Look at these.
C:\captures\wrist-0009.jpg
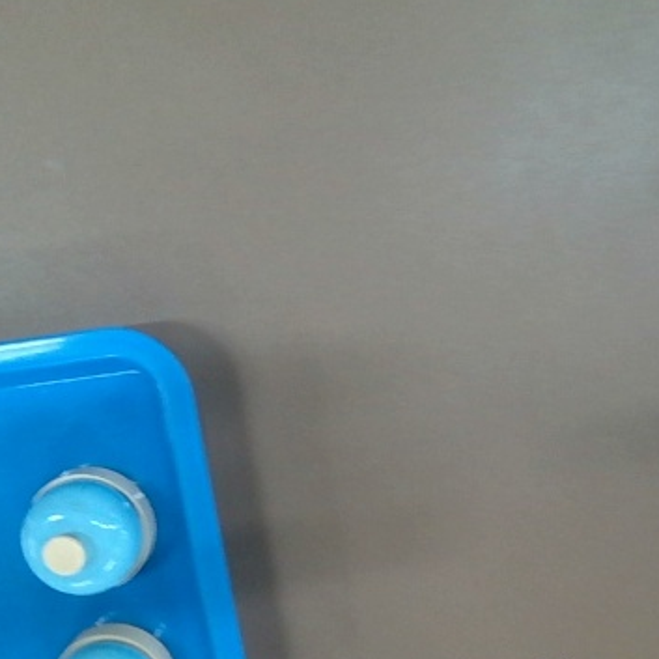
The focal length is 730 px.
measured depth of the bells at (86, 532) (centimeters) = 34.6
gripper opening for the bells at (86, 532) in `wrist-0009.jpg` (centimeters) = 6.2
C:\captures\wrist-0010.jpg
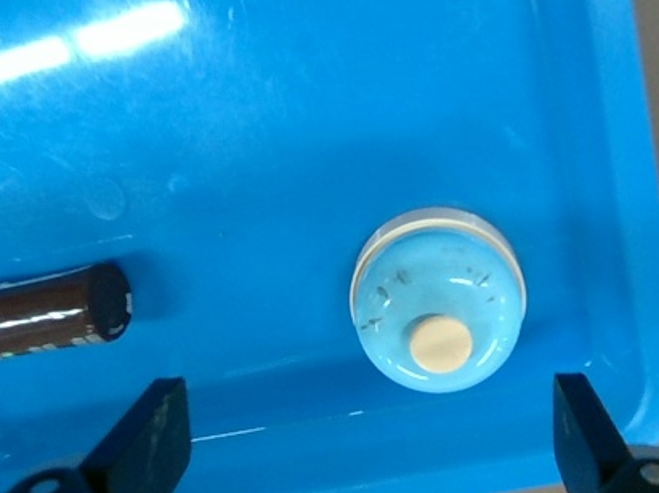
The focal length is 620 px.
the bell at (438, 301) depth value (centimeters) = 20.0
